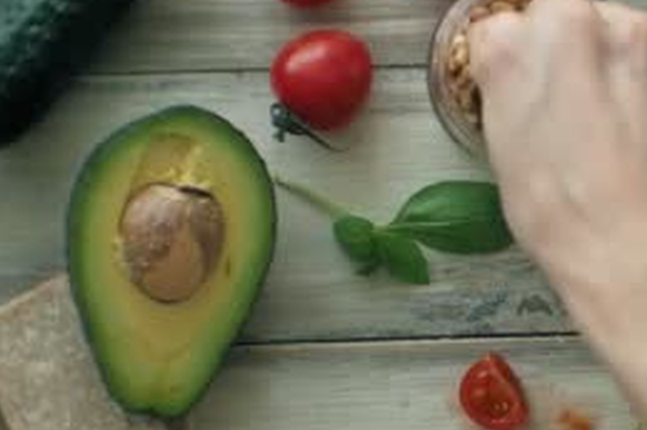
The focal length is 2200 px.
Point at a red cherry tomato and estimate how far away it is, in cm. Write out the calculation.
Position in the image: (323, 78)
Endpoints: (273, 91), (370, 63)
Span in the image = √((370 − 273)² + (91 − 63)²) = 101 px
Physical span ≈ 3.5 cm
Depth = focal length × physical span / span in the image = 2200 × 3.5 / 101 = 76.2 cm
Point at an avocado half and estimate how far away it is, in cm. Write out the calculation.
Position in the image: (168, 253)
Endpoints: (146, 413), (188, 108)
Span in the image = √((188 − 146)² + (413 − 108)²) = 308 px
Physical span ≈ 10.2 cm
Depth = focal length × physical span / span in the image = 2200 × 10.2 / 308 = 72.9 cm
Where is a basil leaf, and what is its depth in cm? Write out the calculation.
Position in the image: (455, 218)
Endpoints: (395, 216), (503, 221)
Span in the image = √((503 − 395)² + (221 − 216)²) = 108 px
Physical span ≈ 3.7 cm
Depth = focal length × physical span / span in the image = 2200 × 3.7 / 108 = 75.4 cm
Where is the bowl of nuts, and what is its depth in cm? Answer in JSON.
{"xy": [453, 43], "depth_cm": 73.8}
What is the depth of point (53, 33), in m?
0.739
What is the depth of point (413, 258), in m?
0.764
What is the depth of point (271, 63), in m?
0.775
